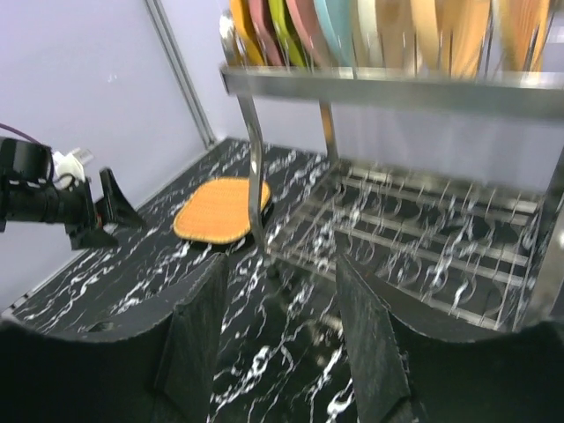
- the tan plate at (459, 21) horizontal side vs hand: right
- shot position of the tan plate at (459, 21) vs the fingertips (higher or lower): higher
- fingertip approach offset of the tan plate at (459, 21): 30.2 centimeters
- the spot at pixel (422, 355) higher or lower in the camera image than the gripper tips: lower
